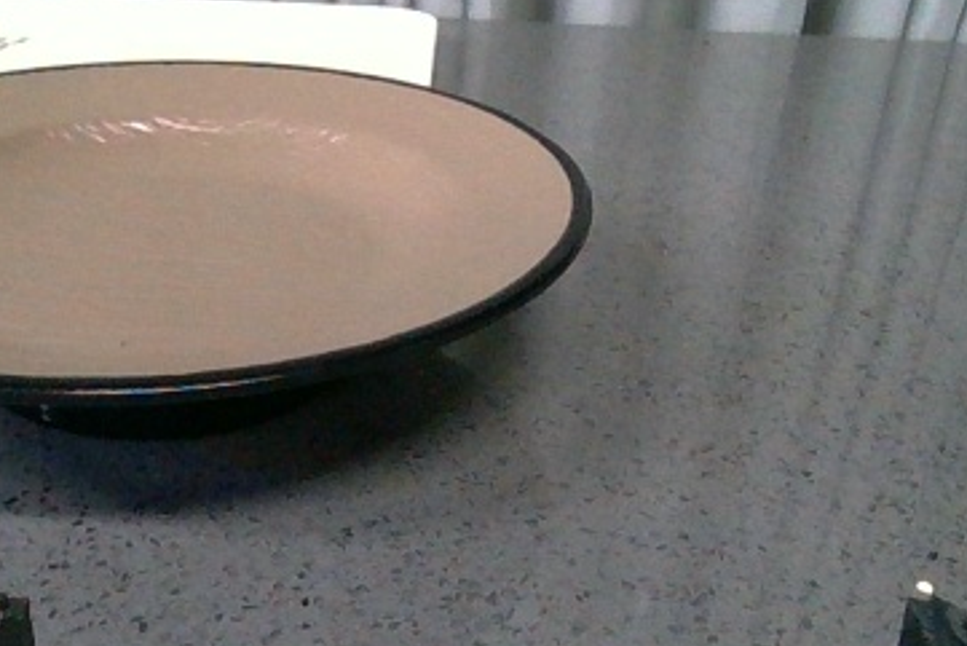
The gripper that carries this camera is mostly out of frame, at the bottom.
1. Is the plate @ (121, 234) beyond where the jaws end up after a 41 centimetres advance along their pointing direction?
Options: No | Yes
No
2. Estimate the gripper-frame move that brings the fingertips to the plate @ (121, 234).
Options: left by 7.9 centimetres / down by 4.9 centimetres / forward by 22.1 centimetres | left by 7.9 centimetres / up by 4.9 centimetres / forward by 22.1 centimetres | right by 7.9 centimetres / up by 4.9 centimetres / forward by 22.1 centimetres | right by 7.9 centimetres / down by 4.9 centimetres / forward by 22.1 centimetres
left by 7.9 centimetres / down by 4.9 centimetres / forward by 22.1 centimetres
